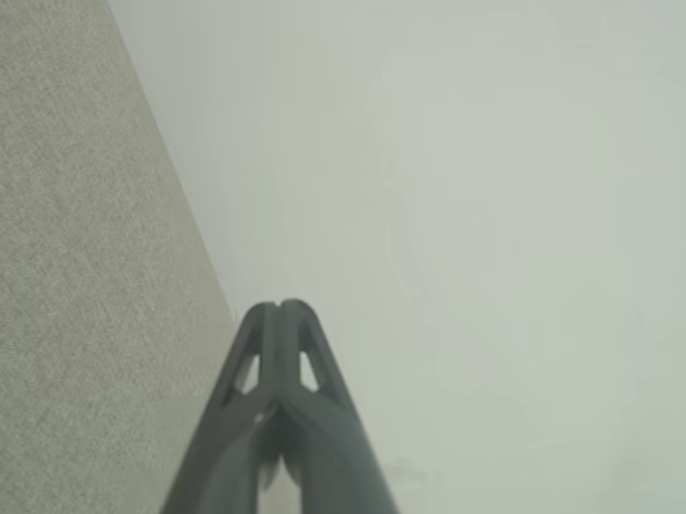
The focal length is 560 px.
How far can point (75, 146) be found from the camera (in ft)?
0.87

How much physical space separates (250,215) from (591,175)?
0.38m

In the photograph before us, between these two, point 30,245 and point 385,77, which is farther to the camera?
point 385,77

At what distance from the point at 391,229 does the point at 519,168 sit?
154mm

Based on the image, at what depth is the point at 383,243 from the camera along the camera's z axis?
2.198ft

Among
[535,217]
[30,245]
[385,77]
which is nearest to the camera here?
[30,245]

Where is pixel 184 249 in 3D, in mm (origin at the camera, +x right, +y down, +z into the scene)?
(-111, -6, 386)

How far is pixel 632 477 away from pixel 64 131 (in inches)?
38.49

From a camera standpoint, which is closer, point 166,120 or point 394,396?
point 166,120

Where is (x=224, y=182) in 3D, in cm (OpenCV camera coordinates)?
(-13.4, -8.5, 62.4)

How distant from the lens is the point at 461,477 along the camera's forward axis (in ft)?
3.03

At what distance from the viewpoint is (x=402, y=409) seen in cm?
83.1

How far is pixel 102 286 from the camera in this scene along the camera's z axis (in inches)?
10.51

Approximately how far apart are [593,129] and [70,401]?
56.2 cm

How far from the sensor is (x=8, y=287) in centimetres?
20.2

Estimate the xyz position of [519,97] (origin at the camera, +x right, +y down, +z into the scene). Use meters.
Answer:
(0.176, -0.161, 0.578)

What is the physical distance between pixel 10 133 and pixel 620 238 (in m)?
0.65

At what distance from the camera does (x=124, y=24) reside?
1.734 feet

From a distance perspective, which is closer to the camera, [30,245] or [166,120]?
[30,245]

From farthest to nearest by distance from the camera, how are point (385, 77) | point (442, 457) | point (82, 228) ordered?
1. point (442, 457)
2. point (385, 77)
3. point (82, 228)

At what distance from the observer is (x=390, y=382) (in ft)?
2.63

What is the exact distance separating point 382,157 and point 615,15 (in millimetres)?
251

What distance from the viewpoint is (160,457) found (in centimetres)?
29.3
